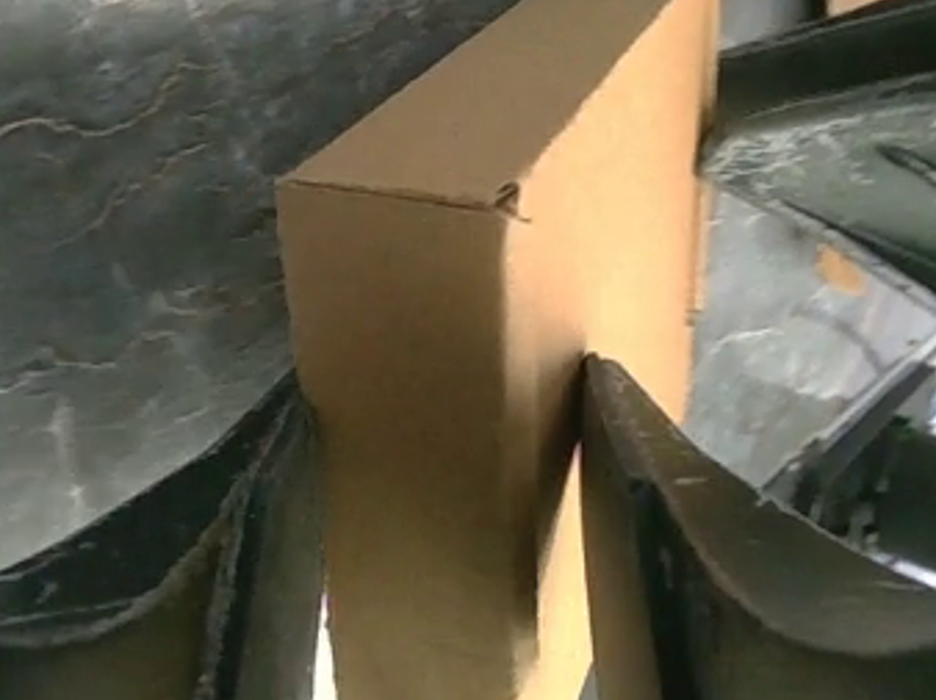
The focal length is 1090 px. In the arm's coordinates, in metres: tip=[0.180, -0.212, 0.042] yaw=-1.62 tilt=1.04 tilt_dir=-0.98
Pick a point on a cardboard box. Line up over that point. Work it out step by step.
Cardboard box: at (502, 228)
Spot straight below the gripper: (264, 325)
Gap right in the image ~ -0.025 m (as if seen from straight overhead; perspective puts the point's pixel right of the landing spot)
Gap up in the image ~ 0.034 m
Image right, in the arm's axes = (cos(yaw), sin(yaw)) = (cos(-1.62), sin(-1.62)) = (-0.049, -0.999)
Image up, in the arm's axes = (-sin(yaw), cos(yaw)) = (0.999, -0.049)
Move = gap right * image right + gap up * image up = -0.025 * (-0.049, -0.999) + 0.034 * (0.999, -0.049) = (0.035, 0.023) m
Target = tip + move = (0.180, -0.212) + (0.035, 0.023) = (0.215, -0.189) m
Distance to move = sqrt(0.035**2 + 0.023**2) = 0.042 m
Lined up before the move (within 0.02 m)? 0.042 >= 0.02, so no
